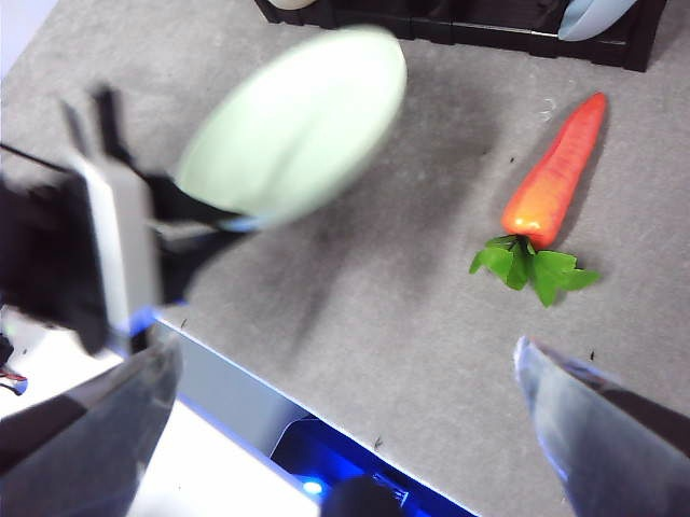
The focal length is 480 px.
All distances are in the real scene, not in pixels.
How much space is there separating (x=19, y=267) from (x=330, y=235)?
0.781 ft

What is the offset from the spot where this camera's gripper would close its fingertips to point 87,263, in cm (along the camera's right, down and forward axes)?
(-14.0, -2.3, 12.3)

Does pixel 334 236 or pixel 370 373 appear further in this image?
pixel 334 236

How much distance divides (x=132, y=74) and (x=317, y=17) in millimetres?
265

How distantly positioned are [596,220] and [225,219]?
265 mm

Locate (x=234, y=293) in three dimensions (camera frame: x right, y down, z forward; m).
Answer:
(-0.110, 0.034, 0.450)

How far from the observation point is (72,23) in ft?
2.364

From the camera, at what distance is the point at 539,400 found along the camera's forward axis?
120 millimetres

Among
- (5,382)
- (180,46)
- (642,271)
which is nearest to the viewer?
(642,271)

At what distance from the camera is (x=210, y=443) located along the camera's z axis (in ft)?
1.325

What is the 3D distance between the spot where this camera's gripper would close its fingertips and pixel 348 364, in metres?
0.262

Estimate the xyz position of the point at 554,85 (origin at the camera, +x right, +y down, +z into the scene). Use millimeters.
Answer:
(168, -144, 408)

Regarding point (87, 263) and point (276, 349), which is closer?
point (87, 263)

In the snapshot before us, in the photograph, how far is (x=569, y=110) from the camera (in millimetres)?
396

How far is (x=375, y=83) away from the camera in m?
0.361

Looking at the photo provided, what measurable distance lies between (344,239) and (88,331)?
0.218 m

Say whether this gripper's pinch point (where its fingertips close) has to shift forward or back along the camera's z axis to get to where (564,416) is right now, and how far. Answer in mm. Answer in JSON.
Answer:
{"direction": "back", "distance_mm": 23}

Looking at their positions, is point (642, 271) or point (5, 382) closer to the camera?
point (642, 271)

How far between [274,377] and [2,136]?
574mm

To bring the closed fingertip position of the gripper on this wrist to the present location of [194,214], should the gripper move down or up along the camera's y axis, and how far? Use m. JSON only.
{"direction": "up", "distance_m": 0.052}

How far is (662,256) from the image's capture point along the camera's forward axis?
0.335 metres

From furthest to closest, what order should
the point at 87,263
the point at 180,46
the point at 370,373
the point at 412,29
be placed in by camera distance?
the point at 180,46 > the point at 412,29 > the point at 370,373 > the point at 87,263

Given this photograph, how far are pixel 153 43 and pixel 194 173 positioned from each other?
1.104ft

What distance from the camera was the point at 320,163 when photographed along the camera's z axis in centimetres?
36.4

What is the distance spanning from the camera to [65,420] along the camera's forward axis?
0.280 feet

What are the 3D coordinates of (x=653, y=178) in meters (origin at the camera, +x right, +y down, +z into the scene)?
(0.218, -0.057, 0.355)

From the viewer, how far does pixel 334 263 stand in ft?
1.392
